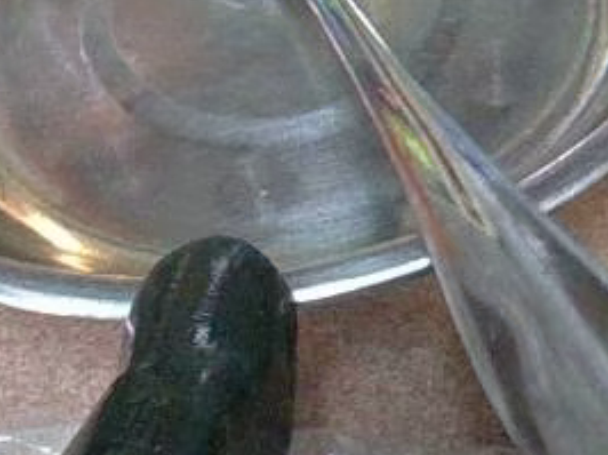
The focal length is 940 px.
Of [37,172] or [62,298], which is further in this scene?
[37,172]

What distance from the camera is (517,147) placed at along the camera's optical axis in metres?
0.15

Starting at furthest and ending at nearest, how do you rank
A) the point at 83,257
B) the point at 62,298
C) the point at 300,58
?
the point at 300,58 > the point at 83,257 > the point at 62,298

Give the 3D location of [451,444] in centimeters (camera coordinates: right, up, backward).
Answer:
(1.8, -2.7, -11.3)

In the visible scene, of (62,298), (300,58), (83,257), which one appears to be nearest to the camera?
(62,298)

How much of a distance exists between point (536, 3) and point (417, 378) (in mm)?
81

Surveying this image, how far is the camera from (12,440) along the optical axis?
12.6 cm

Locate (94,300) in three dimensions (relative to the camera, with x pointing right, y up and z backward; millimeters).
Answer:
(-25, -9, -116)

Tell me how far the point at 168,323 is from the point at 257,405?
0.01 m

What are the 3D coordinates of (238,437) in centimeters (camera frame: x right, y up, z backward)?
(-0.5, -1.7, -7.6)

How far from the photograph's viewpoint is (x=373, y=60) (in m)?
0.15

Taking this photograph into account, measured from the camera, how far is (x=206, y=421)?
0.07 metres

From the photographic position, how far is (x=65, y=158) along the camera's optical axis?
0.17 m

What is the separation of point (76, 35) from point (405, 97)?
0.08 meters

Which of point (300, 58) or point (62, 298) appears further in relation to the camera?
point (300, 58)

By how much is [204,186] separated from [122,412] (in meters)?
0.09

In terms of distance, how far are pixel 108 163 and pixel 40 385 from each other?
1.67 inches

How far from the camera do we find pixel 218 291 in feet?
0.29

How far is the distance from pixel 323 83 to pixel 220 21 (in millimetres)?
26

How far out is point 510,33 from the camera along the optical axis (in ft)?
0.55

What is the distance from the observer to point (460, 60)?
0.550ft

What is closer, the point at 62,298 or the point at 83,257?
the point at 62,298

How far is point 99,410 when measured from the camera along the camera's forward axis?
0.08 m
